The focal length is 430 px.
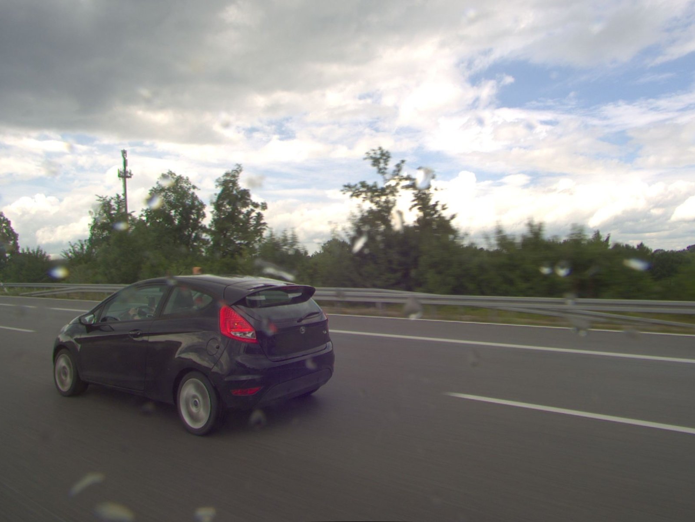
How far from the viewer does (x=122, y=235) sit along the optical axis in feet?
114

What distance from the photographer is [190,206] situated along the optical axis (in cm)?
4331

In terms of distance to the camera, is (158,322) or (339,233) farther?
(339,233)

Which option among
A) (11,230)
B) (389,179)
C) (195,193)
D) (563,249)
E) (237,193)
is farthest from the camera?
(11,230)

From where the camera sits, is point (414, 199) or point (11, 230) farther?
point (11, 230)

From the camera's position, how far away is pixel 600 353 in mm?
7651

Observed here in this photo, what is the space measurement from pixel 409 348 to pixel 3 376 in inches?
256

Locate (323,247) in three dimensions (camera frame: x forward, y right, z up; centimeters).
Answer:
(2301, -129, 70)

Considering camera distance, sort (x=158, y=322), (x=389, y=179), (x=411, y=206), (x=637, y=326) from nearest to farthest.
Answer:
(x=158, y=322) < (x=637, y=326) < (x=411, y=206) < (x=389, y=179)

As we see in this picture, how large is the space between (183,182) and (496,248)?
44.0 m

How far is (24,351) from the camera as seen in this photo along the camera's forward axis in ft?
26.9

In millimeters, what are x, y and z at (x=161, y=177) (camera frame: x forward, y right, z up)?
(52114, -22361, 9637)

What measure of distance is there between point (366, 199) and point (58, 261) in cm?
3903

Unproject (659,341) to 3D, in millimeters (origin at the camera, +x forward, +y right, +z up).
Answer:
(9127, 6825, -1685)

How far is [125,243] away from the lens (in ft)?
114

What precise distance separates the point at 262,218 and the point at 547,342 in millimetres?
37066

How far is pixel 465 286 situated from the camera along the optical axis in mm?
19907

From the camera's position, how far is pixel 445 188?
30.4 metres

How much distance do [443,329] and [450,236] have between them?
13.8 meters

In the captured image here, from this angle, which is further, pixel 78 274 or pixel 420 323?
pixel 78 274

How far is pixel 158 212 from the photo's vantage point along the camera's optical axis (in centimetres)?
4929

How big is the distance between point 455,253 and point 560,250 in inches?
176

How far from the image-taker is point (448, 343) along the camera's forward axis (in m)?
8.94
